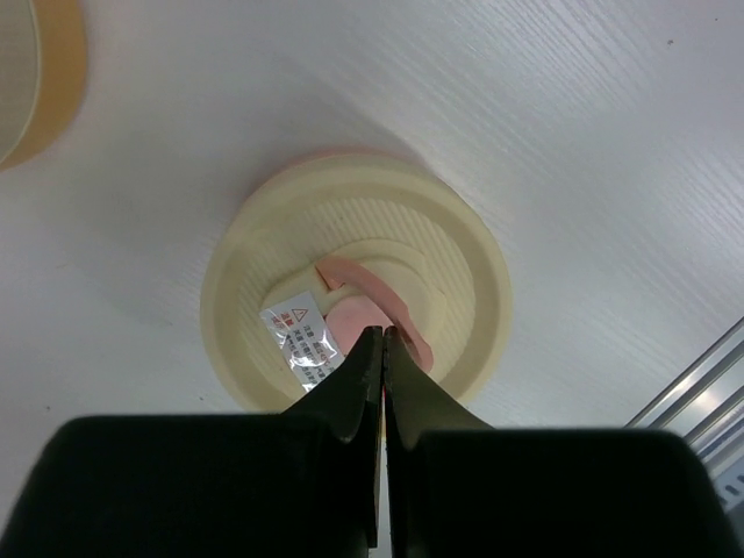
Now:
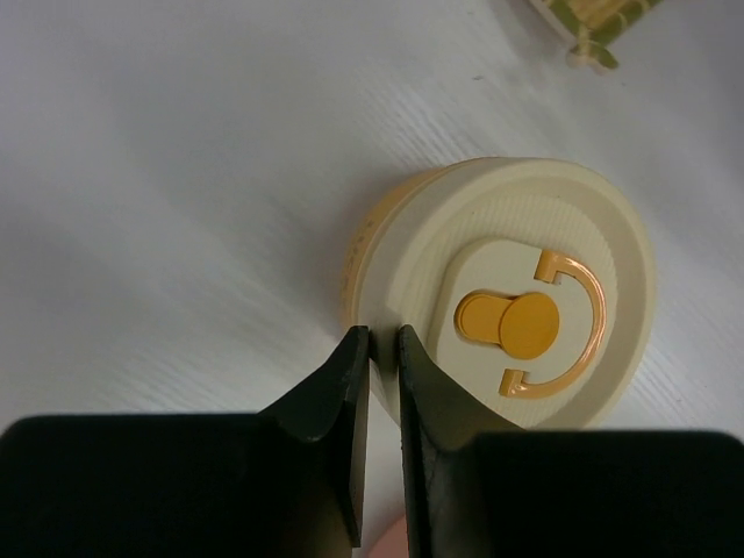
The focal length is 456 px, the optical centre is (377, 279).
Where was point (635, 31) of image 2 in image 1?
out of view
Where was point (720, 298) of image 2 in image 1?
out of view
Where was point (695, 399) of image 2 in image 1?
[701, 43]
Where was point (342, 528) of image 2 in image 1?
on the gripper
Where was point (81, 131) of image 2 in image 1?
out of view
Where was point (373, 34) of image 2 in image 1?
out of view
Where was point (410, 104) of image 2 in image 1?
out of view
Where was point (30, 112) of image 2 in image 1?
out of view
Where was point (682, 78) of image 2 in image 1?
out of view
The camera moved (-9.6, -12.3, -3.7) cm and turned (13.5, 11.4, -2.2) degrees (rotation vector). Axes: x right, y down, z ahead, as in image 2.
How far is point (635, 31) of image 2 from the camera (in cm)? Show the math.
Match in image 1: out of view, so can't triangulate
Depth: about 21.9 cm
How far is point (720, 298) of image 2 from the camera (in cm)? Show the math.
Match in image 1: out of view, so can't triangulate
Depth: about 27.0 cm
